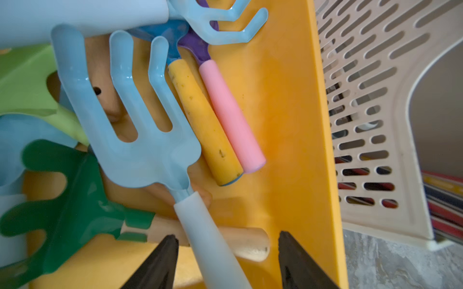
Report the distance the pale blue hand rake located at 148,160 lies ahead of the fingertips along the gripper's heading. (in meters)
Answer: About 0.025 m
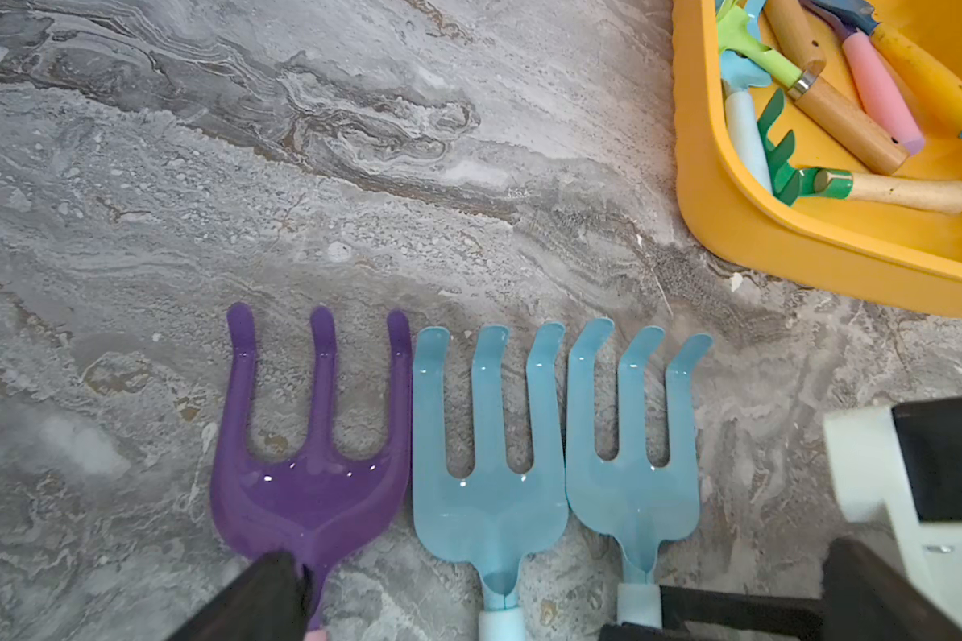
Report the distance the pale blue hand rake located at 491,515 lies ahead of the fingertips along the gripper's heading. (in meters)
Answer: About 0.090 m
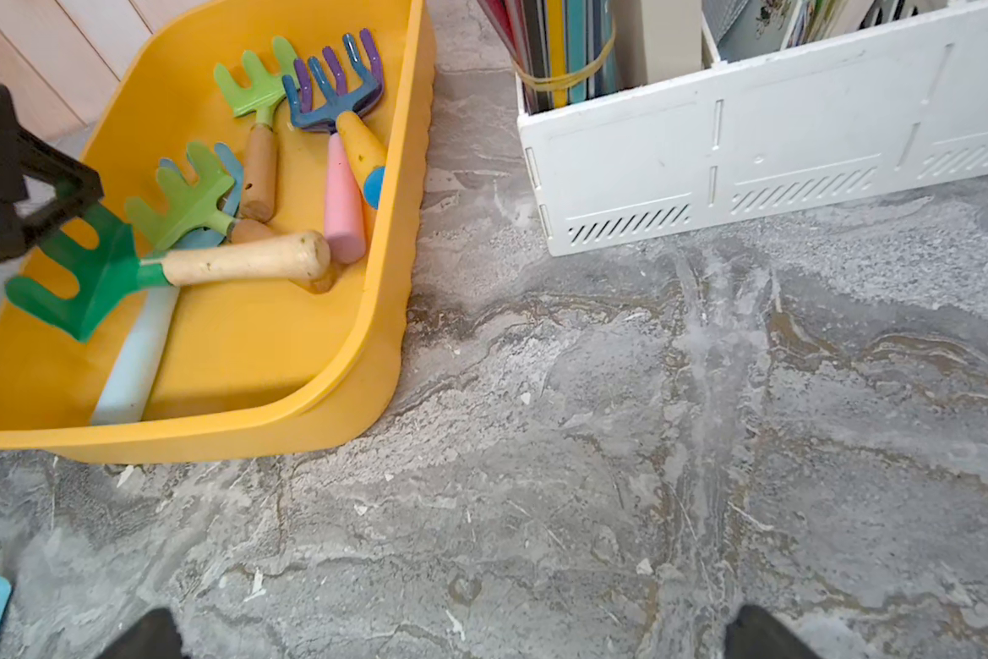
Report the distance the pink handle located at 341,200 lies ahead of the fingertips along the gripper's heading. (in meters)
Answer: About 0.288 m
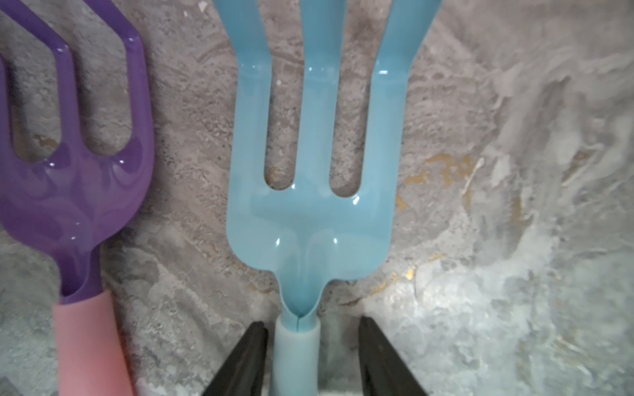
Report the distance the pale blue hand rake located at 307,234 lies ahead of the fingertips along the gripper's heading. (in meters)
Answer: About 0.010 m
